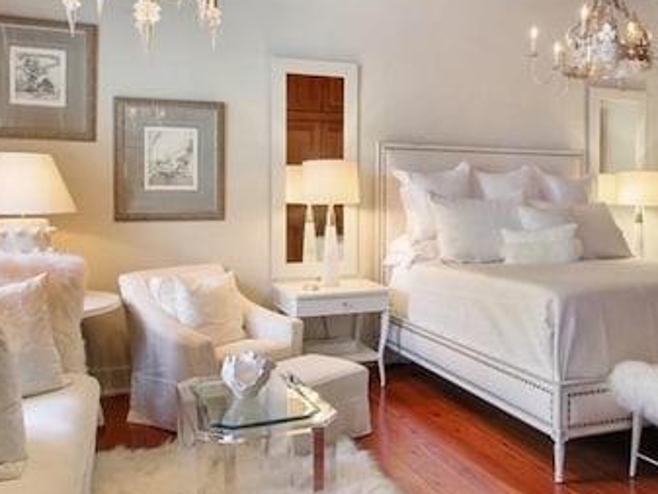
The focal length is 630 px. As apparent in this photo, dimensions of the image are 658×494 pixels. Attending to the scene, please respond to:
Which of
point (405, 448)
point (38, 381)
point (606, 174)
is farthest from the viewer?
point (606, 174)

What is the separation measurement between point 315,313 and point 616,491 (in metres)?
1.80

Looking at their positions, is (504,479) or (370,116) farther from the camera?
(370,116)

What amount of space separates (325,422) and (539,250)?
210cm

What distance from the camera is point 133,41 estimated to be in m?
3.72

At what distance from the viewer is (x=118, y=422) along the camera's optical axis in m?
3.31

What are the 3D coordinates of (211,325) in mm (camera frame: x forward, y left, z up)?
(3379, 610, -404)

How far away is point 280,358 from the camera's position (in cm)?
324

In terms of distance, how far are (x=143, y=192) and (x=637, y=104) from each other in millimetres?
4023

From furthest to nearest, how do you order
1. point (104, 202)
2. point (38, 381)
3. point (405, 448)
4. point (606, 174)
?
1. point (606, 174)
2. point (104, 202)
3. point (405, 448)
4. point (38, 381)

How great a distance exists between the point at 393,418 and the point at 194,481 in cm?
130

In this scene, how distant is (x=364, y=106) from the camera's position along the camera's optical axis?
4258 mm

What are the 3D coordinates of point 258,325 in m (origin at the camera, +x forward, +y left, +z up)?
(3.45, 0.37, -0.42)

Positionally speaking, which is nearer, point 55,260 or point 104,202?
point 55,260

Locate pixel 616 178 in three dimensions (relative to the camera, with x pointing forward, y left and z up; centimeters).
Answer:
(482, -229, 55)

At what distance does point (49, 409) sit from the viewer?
2.11m

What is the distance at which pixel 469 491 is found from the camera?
8.27ft

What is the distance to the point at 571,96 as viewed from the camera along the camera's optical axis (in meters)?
4.82

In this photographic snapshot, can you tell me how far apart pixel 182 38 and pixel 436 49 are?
1796 millimetres

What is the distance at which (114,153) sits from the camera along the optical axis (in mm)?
3746

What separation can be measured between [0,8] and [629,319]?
361 cm

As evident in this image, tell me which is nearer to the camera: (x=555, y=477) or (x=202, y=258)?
(x=555, y=477)

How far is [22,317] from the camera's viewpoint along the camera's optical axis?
2.26 metres
